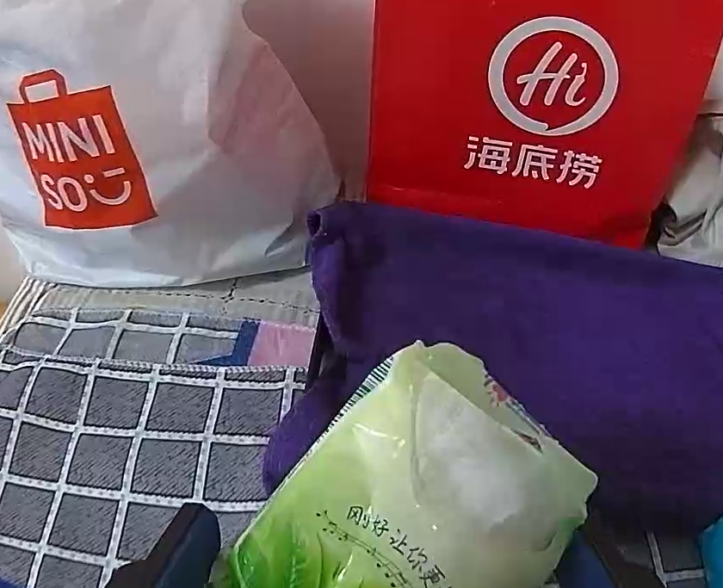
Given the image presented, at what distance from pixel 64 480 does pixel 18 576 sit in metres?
0.063

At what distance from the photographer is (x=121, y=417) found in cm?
28.6

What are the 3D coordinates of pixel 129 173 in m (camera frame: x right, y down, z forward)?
(-0.126, -0.069, 0.266)

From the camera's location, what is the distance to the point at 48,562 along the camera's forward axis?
0.711ft

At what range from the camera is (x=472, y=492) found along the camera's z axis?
0.297ft

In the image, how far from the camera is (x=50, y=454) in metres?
0.265

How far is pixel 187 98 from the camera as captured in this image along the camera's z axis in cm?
23.9

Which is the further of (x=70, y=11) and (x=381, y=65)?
(x=381, y=65)

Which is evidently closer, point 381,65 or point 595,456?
point 595,456

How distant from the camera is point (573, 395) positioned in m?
0.311

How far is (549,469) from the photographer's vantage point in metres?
0.092

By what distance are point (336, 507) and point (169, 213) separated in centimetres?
24.0

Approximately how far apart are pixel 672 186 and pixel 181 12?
378 mm

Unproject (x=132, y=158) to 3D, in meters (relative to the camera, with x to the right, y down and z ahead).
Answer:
(-0.121, -0.075, 0.259)

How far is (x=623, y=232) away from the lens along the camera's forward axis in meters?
0.380

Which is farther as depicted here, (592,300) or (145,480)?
(592,300)

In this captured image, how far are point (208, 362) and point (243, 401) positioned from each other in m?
0.038

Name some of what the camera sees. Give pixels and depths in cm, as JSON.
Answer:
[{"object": "checked bedspread", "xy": [66, 430], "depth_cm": 27.7}, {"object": "green tissue pack", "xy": [403, 576], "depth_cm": 8.8}, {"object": "white plastic bag", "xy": [110, 59], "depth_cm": 21.9}, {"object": "purple towel", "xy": [566, 369], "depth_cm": 32.6}, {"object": "red paper bag", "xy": [532, 59], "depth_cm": 29.6}]
